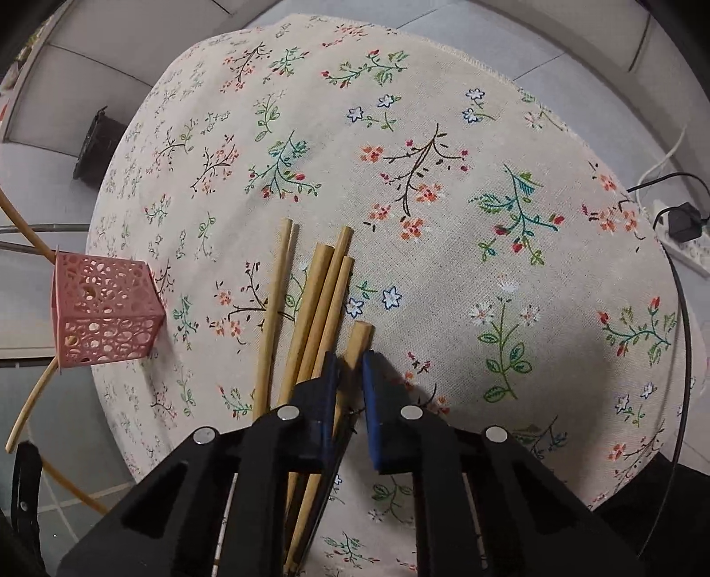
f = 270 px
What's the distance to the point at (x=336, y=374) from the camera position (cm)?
10.9 cm.

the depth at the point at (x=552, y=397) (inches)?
Roughly 3.5 in.

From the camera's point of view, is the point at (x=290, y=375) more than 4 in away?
Yes.

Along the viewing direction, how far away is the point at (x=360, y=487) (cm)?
12.0 cm, roughly.

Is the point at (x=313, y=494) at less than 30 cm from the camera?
Yes.

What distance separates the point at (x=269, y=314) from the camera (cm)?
13.9 cm.

